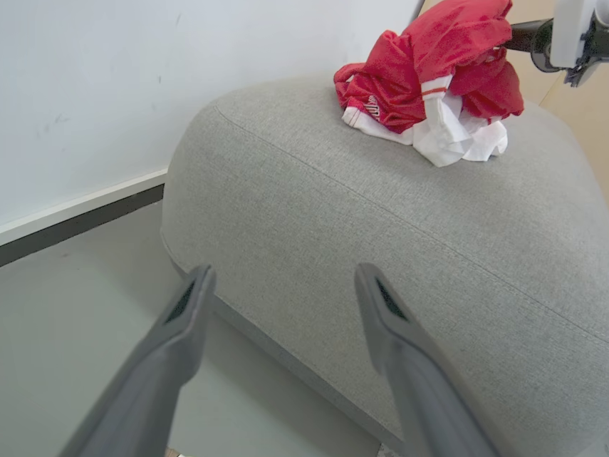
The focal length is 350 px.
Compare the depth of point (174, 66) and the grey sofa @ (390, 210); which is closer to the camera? The grey sofa @ (390, 210).
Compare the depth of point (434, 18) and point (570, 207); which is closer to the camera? Point (434, 18).
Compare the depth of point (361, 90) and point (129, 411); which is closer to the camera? Point (129, 411).
